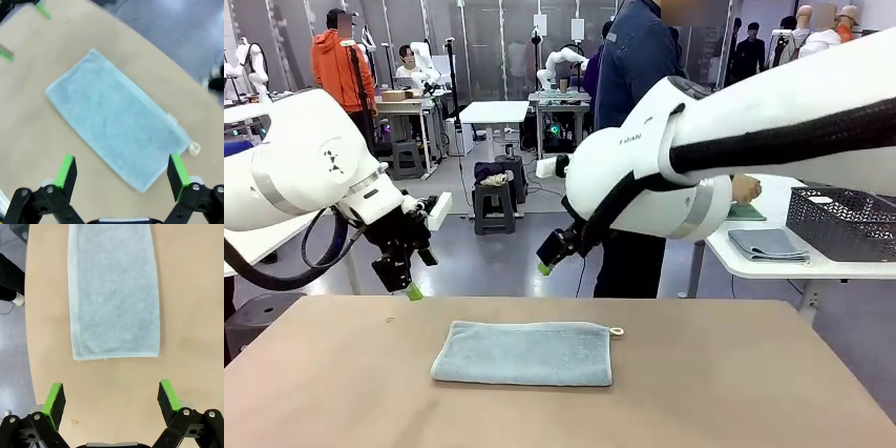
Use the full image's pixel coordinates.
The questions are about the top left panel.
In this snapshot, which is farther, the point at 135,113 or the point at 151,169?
the point at 135,113

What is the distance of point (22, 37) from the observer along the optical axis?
0.48m

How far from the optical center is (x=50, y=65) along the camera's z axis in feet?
1.44

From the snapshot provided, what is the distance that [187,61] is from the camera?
1351 millimetres

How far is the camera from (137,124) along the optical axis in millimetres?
385

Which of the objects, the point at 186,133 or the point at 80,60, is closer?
the point at 186,133

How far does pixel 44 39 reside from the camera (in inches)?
18.21

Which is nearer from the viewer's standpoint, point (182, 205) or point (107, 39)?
point (182, 205)

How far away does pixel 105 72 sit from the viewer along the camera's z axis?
420mm

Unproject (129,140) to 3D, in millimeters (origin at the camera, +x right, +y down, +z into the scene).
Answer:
(38, 65, 379)

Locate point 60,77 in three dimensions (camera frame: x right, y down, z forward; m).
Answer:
(-0.136, -0.091, 0.428)

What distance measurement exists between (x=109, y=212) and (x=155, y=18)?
1.69 m

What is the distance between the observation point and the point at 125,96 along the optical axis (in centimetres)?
40.1

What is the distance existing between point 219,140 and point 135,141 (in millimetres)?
217

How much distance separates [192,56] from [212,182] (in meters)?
1.32

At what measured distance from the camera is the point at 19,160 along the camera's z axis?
0.39 metres

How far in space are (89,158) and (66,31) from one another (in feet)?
1.21
